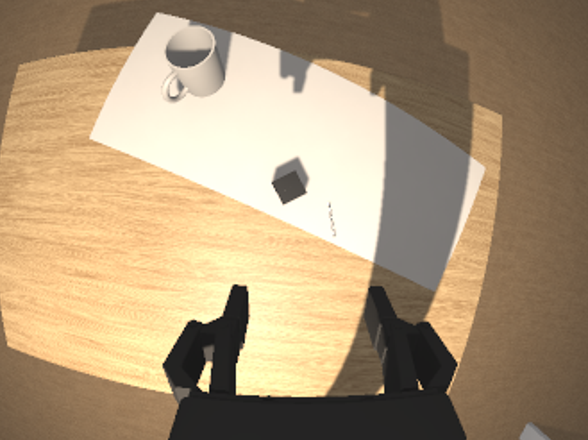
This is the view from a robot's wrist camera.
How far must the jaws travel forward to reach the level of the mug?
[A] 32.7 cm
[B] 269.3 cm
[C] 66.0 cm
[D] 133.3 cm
[A]
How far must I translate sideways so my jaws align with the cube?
1.6 cm left
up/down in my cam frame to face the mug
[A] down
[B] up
[B]
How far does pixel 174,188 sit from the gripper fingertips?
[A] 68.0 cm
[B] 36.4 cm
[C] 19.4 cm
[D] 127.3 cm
[B]
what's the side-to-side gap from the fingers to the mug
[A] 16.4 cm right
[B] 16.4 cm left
[B]
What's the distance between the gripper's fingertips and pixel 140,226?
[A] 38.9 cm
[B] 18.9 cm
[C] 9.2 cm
[A]
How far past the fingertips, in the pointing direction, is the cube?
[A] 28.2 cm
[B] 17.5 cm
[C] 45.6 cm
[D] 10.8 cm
[A]
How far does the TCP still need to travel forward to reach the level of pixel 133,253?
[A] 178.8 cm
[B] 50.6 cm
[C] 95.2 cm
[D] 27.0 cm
[D]
